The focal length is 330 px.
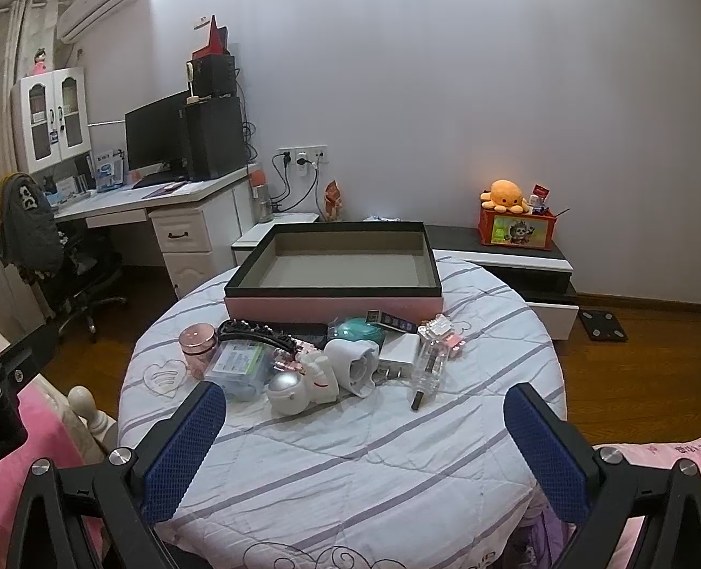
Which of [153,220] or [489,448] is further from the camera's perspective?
[153,220]

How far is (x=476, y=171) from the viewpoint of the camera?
56.12 inches

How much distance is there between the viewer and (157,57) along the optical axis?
1387 millimetres

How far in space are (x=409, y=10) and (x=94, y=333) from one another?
237.2cm

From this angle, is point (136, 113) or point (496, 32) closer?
point (496, 32)

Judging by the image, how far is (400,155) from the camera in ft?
4.822

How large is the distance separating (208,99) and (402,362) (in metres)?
1.407

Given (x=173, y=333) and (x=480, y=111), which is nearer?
(x=173, y=333)

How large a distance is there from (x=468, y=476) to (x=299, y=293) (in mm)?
284

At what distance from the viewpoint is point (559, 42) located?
997 mm

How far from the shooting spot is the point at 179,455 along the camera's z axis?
74mm

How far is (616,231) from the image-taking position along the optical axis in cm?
135.5

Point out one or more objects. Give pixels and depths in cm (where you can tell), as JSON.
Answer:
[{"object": "rose-gold round jar", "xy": [198, 342], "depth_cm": 34.1}, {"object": "silver-topped white figurine", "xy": [299, 387], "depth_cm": 30.0}, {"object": "clear glass bottle", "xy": [431, 361]}, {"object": "white wall charger", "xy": [401, 353], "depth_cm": 35.7}, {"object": "printed label", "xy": [239, 365], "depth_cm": 33.0}]

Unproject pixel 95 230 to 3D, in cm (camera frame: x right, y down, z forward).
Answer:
(-153.5, -33.1, 156.0)

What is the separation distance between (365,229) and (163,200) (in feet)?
3.429

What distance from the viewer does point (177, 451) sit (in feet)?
0.241

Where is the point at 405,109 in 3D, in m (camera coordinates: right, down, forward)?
(0.241, -0.799, 1.356)

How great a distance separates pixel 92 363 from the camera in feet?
4.555
